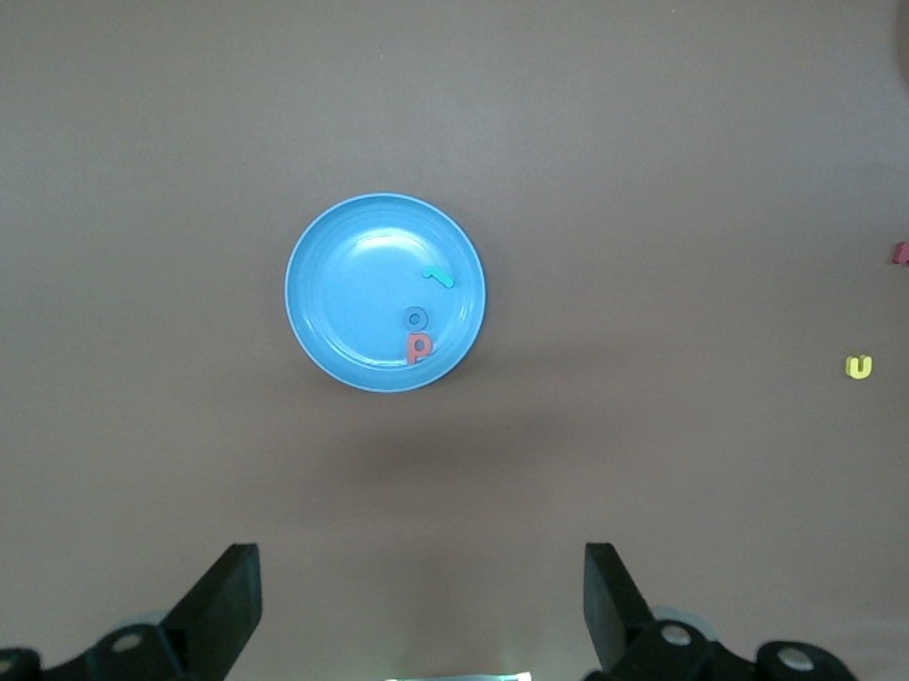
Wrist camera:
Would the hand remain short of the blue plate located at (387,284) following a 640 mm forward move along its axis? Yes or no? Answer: no
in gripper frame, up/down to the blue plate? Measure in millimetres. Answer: 90 mm up
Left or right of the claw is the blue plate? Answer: left
